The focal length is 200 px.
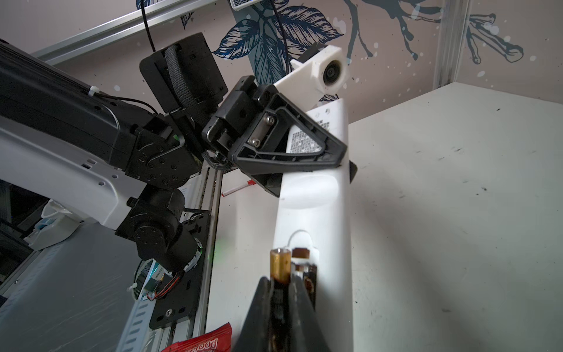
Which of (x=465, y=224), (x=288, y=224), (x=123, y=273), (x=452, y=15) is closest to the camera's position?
(x=288, y=224)

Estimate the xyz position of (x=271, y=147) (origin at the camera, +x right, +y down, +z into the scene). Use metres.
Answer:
(-0.007, -0.019, 0.160)

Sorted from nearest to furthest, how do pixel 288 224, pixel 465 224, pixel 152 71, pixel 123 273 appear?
pixel 288 224, pixel 152 71, pixel 465 224, pixel 123 273

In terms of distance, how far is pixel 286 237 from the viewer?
0.12 meters

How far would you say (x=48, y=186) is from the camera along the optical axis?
8.86 inches

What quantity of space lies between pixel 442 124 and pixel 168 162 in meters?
0.53

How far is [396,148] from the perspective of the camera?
1.393ft

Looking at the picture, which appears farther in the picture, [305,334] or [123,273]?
[123,273]

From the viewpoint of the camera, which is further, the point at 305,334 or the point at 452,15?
the point at 452,15

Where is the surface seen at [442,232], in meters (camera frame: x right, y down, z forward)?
(0.220, 0.075, 0.269)

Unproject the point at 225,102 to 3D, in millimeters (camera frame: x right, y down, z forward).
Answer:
(-46, -55, 165)

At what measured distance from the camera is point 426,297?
0.729 ft

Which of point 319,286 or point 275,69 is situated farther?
point 275,69

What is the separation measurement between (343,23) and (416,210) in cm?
45.8

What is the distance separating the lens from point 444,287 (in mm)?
224

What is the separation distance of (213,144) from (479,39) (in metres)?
0.71

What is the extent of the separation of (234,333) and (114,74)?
0.57 meters

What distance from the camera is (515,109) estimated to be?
39.8 cm

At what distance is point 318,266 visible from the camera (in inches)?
4.12

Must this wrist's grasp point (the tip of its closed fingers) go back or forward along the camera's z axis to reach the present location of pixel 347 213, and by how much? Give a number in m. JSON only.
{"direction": "forward", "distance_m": 0.021}

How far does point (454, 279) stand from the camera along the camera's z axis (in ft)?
0.74

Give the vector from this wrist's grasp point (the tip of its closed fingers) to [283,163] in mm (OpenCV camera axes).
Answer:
(3, -56, 44)

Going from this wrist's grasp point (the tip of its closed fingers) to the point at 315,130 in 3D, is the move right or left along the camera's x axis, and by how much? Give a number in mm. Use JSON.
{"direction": "right", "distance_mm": 26}

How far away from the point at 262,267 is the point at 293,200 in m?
0.22

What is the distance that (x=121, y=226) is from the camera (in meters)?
0.26

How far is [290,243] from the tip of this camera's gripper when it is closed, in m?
0.03

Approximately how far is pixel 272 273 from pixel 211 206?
0.42 meters
